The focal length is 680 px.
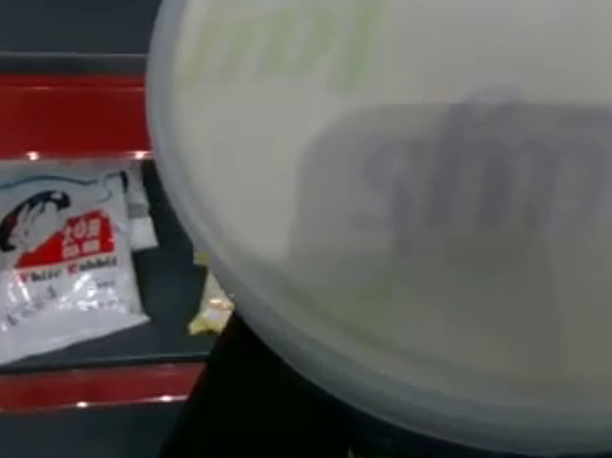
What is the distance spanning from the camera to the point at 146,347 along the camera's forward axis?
26.49 inches

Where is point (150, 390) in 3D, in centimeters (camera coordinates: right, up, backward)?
(-14.3, -15.2, -68.4)

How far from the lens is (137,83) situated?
0.31 meters

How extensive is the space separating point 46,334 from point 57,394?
2.30 inches

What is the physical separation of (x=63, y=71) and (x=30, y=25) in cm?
2.8

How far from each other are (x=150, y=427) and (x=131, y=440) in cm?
2.8

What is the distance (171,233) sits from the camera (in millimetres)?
731

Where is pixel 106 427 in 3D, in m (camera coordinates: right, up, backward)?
(-0.273, -0.278, -1.029)

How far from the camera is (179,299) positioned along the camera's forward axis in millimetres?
694

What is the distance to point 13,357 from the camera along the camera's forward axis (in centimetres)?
66.5

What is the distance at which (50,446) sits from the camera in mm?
1019

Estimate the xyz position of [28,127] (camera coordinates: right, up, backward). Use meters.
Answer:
(-0.120, 0.045, -0.317)

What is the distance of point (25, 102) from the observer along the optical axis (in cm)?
31.0

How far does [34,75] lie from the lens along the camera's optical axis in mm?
309

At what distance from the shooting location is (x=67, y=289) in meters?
0.67

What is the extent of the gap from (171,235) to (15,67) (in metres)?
0.43
